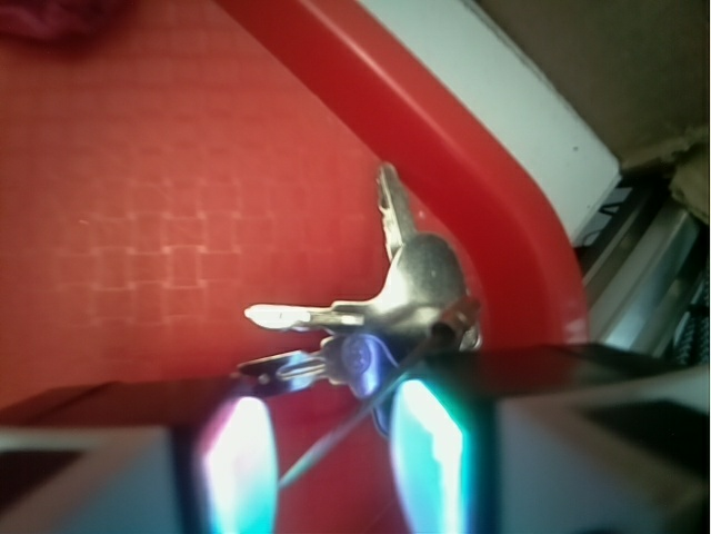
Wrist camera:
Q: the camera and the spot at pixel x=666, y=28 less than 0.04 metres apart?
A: no
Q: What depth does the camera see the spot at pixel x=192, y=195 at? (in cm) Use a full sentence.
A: The distance between the lens and the spot at pixel x=192, y=195 is 8.9 centimetres.
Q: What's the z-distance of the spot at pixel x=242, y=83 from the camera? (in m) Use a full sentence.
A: The spot at pixel x=242, y=83 has a depth from the camera of 0.092 metres.
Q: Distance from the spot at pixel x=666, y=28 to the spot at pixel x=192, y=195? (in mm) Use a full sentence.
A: Measured point to point, the spot at pixel x=192, y=195 and the spot at pixel x=666, y=28 are 122 millimetres apart.
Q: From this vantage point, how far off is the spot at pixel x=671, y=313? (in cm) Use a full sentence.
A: Along the camera's viewing axis, the spot at pixel x=671, y=313 is 9.8 centimetres out.
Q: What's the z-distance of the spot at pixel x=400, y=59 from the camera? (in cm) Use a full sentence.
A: In this image, the depth of the spot at pixel x=400, y=59 is roughly 7.9 centimetres.
